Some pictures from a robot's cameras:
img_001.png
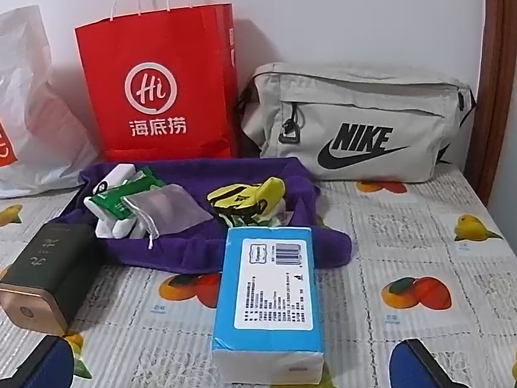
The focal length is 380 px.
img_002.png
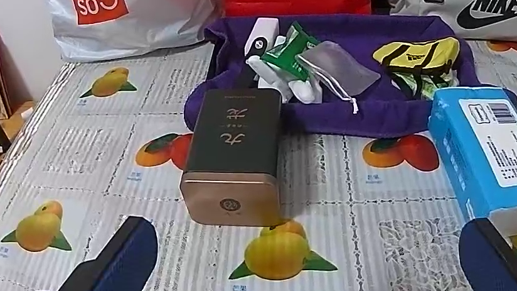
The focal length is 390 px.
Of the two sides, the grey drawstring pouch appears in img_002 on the right.
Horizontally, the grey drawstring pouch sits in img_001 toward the left.
